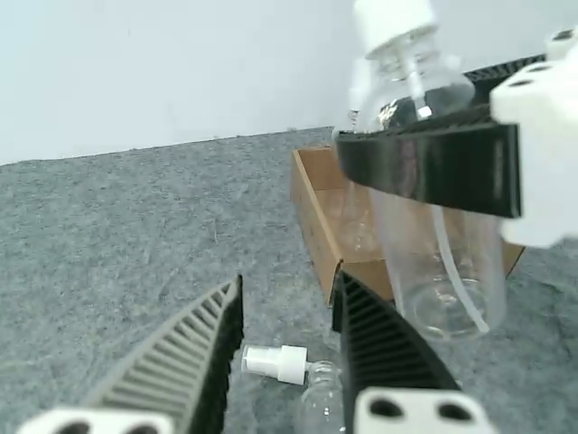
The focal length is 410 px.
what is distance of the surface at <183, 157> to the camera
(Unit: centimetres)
40.0

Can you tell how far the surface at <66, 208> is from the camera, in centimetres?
34.4

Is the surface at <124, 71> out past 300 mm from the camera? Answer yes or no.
Yes.

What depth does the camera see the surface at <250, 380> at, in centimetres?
24.2

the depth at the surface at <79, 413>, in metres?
0.071

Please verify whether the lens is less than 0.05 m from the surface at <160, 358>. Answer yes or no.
No.

